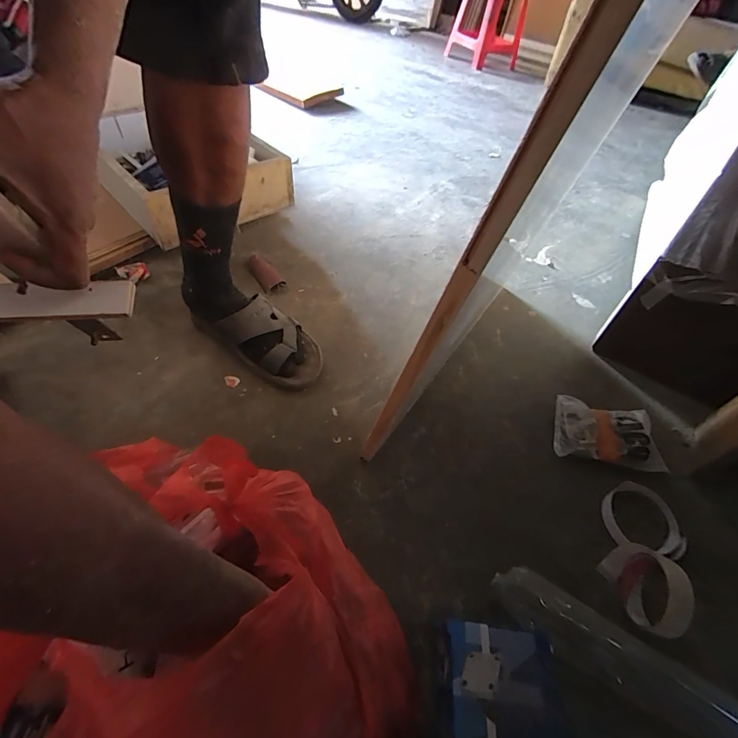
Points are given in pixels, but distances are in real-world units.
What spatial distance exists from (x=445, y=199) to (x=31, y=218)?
1072mm

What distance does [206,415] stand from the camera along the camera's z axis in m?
0.563

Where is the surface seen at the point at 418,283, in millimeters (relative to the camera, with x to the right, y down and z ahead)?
(111, -194, 848)

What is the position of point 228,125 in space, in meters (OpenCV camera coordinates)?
(-0.151, -0.261, 0.401)

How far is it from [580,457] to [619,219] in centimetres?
95.4

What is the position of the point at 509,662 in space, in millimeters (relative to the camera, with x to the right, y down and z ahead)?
(136, 285, 362)

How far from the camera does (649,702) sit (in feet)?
1.290

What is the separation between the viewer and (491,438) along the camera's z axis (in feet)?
1.929

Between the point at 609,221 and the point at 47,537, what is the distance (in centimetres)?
142.5

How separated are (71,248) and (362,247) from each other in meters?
0.700

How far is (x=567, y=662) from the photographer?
41.4cm

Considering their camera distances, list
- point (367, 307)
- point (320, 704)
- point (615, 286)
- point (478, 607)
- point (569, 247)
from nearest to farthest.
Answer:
1. point (320, 704)
2. point (478, 607)
3. point (367, 307)
4. point (615, 286)
5. point (569, 247)

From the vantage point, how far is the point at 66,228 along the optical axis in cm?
26.8

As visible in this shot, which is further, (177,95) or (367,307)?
(367,307)

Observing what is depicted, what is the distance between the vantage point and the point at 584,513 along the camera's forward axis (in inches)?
20.65

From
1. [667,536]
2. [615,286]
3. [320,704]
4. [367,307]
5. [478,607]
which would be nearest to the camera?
[320,704]

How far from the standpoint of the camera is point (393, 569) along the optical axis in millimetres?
455

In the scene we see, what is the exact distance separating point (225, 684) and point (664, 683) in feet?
1.505

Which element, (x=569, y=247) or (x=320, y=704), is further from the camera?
(x=569, y=247)

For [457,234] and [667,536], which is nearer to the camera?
[667,536]

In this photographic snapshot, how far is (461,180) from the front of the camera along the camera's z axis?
1.255m

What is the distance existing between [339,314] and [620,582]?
23.62 inches

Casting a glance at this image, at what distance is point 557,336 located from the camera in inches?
29.76
